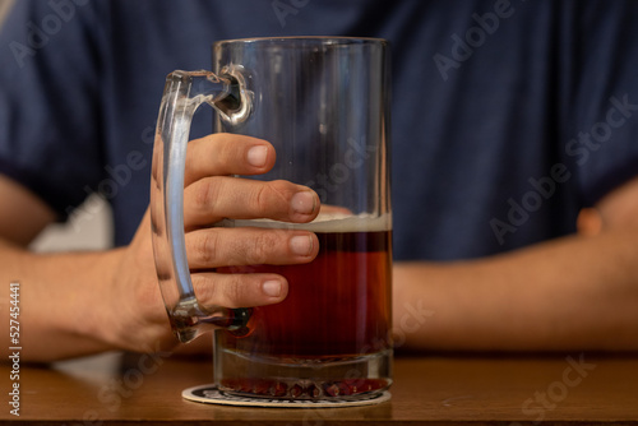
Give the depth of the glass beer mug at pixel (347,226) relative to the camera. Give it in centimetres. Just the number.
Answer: 63.3
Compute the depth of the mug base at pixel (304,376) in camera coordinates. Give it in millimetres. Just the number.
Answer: 631
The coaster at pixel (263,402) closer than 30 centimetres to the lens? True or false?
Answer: false
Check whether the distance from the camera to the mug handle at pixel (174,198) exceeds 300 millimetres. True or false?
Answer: true
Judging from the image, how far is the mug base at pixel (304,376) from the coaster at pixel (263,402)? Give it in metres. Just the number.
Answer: 0.024
